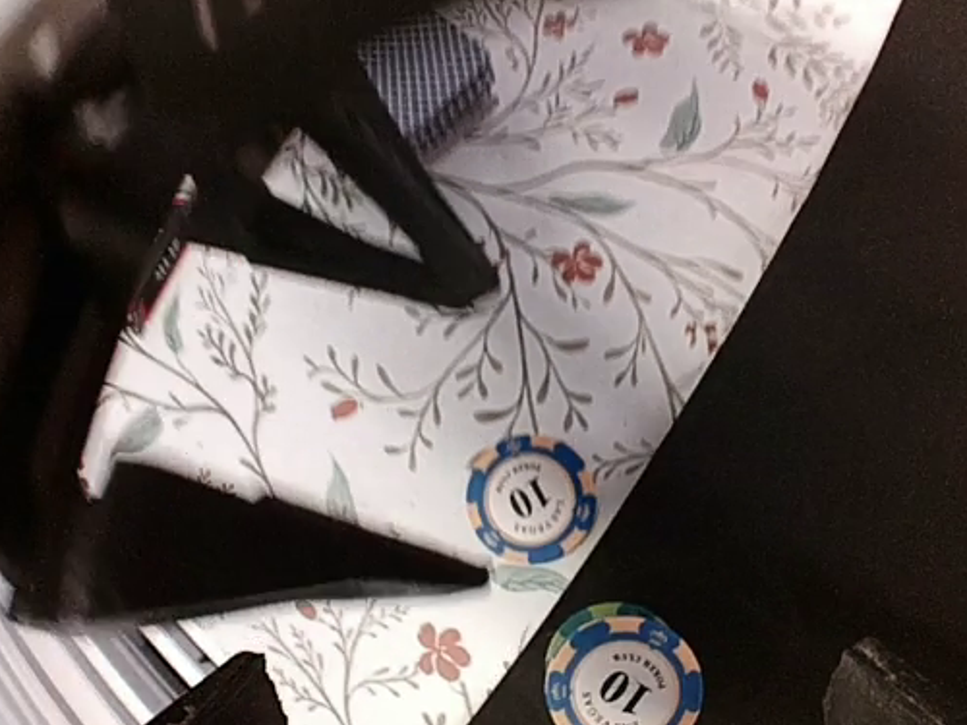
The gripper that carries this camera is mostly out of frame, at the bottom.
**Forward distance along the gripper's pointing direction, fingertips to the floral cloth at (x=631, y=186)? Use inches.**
approx. 6.2 inches

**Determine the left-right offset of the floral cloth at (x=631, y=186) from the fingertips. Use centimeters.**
right by 2.8 centimeters

